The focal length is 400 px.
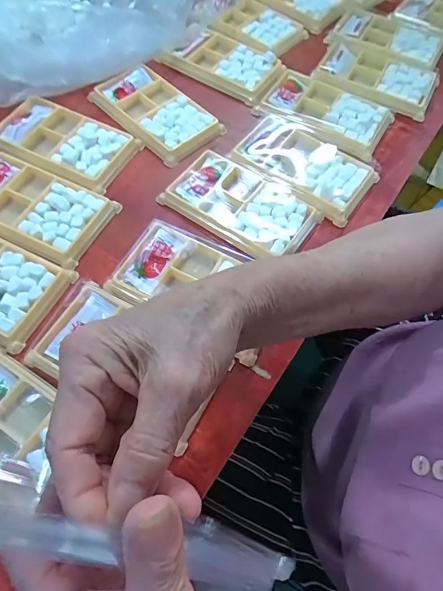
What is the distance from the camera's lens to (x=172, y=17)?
1.487ft

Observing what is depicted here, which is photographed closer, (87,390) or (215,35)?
(87,390)

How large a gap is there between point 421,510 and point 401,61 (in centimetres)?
48.0

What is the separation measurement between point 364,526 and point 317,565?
0.574 feet

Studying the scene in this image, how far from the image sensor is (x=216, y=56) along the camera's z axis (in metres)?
0.469

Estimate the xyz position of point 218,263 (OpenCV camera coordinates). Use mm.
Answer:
(-3, -27, 344)

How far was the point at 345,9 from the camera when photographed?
1.706 feet

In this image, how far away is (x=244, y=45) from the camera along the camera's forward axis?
0.471m

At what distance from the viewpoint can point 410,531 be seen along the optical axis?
0.250 metres

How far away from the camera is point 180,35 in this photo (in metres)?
0.465

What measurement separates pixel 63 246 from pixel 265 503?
0.332m

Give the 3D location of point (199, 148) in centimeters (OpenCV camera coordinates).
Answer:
(-2.2, -15.1, 41.0)

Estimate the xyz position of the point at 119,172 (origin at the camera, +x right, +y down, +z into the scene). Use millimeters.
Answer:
(-99, -119, 387)

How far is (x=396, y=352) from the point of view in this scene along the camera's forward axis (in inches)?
13.52

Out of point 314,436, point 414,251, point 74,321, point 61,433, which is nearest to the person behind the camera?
point 61,433

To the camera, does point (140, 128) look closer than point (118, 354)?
No

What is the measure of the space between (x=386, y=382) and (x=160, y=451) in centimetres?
23.7

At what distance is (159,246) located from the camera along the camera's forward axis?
0.343 metres

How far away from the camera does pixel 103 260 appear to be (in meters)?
0.347

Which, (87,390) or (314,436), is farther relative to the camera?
(314,436)

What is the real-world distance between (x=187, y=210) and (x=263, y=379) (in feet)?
0.553

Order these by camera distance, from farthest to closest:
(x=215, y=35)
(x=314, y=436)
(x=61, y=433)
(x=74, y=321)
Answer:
(x=215, y=35) → (x=314, y=436) → (x=74, y=321) → (x=61, y=433)

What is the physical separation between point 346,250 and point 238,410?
0.462 ft
